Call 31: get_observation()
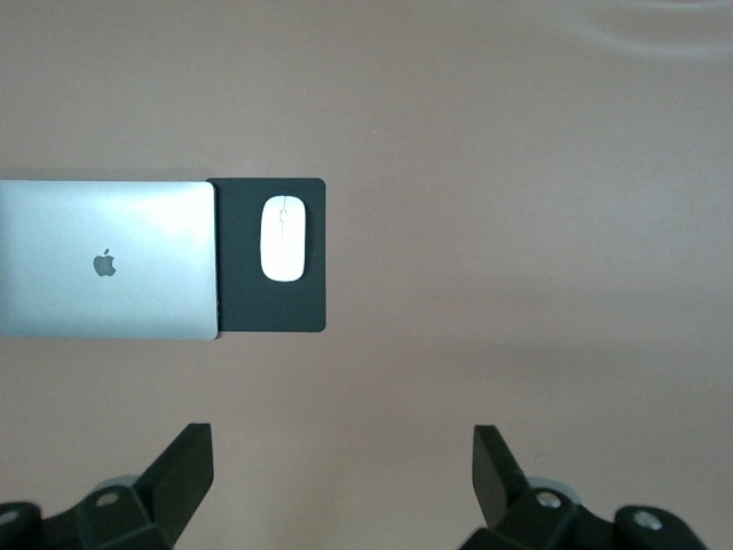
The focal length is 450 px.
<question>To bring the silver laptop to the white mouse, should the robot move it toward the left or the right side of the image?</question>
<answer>right</answer>
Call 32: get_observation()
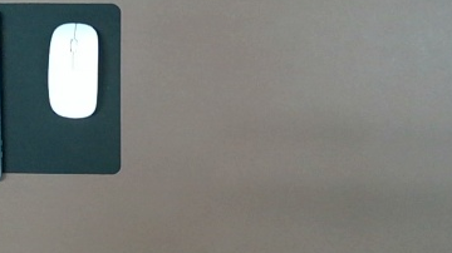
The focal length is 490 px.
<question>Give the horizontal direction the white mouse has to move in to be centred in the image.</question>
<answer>right</answer>
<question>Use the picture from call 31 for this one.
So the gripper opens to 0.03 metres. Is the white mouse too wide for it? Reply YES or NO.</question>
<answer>YES</answer>
